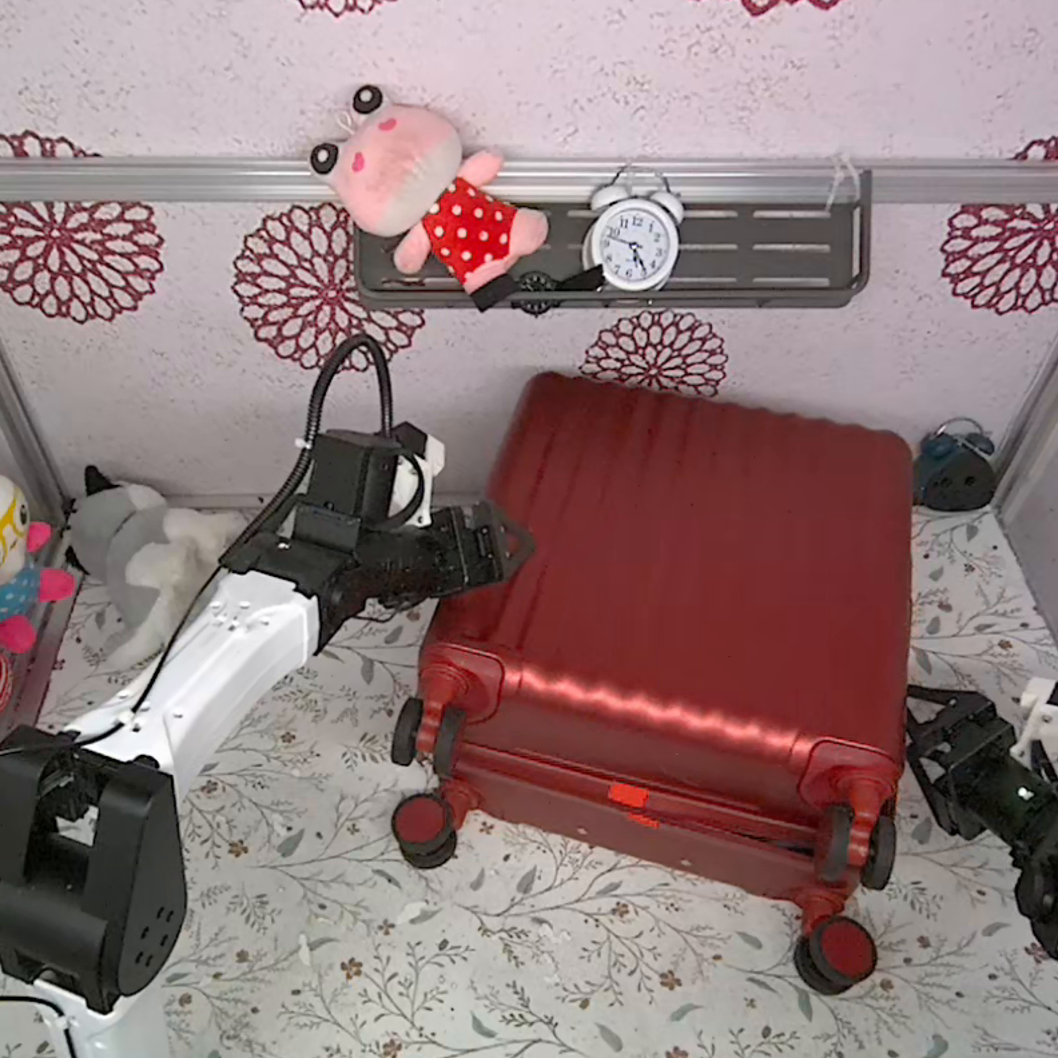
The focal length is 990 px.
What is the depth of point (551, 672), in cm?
78.7
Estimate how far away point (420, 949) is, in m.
0.89
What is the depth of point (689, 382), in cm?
116.7
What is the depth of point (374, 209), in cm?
85.9
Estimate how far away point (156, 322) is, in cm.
108.1
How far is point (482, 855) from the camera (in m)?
0.94
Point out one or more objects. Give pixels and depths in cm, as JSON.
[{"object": "pink frog plush toy", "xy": [414, 182], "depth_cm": 84.9}, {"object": "white twin-bell alarm clock", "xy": [636, 222], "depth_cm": 92.1}, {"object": "grey white plush dog", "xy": [124, 536], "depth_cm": 107.6}]
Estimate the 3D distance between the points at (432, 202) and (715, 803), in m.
0.57
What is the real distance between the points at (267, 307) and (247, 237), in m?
0.09
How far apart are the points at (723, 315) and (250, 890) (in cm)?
77.9
